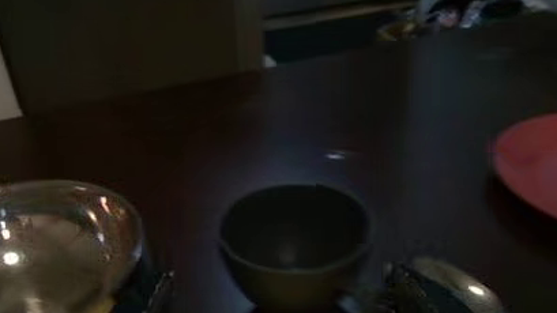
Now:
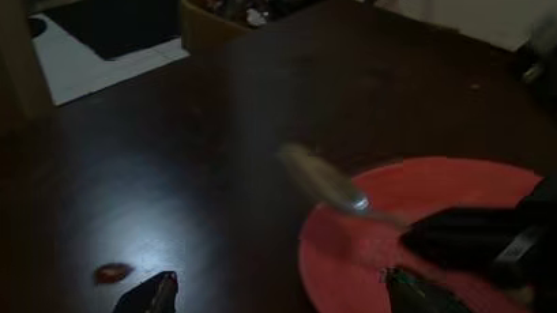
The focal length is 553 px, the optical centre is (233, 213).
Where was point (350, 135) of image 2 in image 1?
[526, 111]
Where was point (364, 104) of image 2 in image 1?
[544, 93]
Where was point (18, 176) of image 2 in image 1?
[244, 106]
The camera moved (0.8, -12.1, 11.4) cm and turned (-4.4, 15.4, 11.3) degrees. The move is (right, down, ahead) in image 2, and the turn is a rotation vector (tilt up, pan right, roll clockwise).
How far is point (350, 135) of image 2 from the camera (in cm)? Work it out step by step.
In image 1: (526, 111)
Lens distortion: small
Without the rotation = (526, 111) rotated by (4.4, -15.4, -11.3) degrees = (333, 40)
Parallax in y = 40 − 135 = -95 px
Pixels from centre = 40 − 213 = -173 px
Depth = (focal length × move down − pixels from centre × move ahead) / parallax = (553 × (-12.1) − (-173) × 11.4) / (-95) = (-6691.3 − (-1972.2)) / (-95) = -4719.1 / (-95) = 49.7 cm
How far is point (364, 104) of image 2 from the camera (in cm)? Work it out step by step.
In image 1: (544, 93)
Lens distortion: small
Without the rotation = (544, 93) rotated by (4.4, -15.4, -11.3) degrees = (346, 21)
Parallax in y = 21 − 104 = -83 px
Pixels from centre = 21 − 213 = -192 px
Depth = (focal length × move down − pixels from centre × move ahead) / parallax = (553 × (-12.1) − (-192) × 11.4) / (-83) = (-6691.3 − (-2188.8)) / (-83) = -4502.5 / (-83) = 54.2 cm
